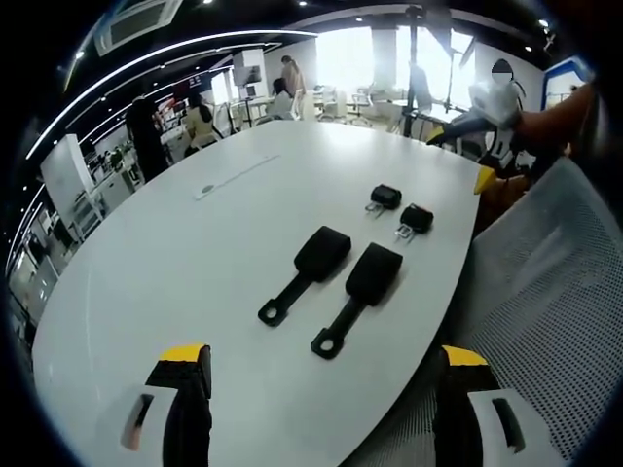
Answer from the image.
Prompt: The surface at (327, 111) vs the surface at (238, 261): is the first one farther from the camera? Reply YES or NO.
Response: YES

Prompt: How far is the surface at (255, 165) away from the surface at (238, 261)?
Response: 32.9 centimetres

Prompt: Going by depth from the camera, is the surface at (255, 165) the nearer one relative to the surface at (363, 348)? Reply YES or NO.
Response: NO

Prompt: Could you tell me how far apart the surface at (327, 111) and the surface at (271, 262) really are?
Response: 420.2 centimetres

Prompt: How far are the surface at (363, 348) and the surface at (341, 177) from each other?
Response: 34.6 centimetres

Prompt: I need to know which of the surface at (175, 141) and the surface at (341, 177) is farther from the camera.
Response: the surface at (175, 141)

